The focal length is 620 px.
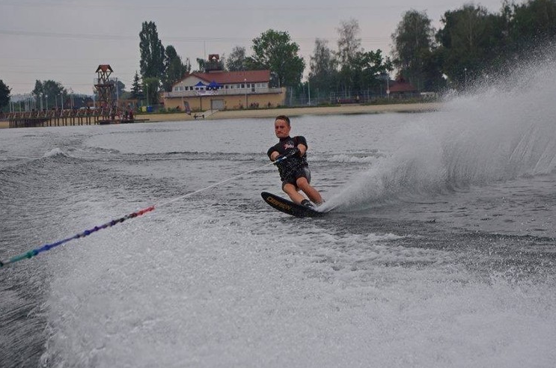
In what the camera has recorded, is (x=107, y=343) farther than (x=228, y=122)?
No

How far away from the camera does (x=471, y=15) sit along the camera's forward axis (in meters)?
78.5

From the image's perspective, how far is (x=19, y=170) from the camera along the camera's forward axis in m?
14.4

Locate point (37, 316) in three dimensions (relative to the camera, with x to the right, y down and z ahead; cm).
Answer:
(-161, 89, 418)

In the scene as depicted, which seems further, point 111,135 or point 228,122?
point 228,122

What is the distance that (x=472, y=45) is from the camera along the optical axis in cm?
7732

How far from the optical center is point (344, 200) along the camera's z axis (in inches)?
312

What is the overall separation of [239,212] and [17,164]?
9.96 meters

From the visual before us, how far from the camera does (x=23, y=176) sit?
1353 cm

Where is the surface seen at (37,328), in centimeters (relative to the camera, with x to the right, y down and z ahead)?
(-152, 91, 394)

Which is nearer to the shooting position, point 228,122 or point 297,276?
point 297,276

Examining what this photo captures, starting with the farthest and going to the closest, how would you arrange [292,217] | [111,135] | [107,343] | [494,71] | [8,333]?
1. [494,71]
2. [111,135]
3. [292,217]
4. [8,333]
5. [107,343]

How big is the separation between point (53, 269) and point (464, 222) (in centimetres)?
402

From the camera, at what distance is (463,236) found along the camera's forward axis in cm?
559

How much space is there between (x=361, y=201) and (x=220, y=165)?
7494 millimetres

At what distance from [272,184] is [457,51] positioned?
73.2m

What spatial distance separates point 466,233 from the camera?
5766mm

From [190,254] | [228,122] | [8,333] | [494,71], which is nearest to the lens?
[8,333]

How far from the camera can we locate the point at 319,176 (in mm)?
11669

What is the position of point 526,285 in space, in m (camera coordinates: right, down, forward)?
(1.49, 0.61, 3.75)

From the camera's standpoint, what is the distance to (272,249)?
5.38 metres

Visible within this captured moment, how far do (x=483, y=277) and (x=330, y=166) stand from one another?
31.5 feet

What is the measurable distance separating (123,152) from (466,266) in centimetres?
1887
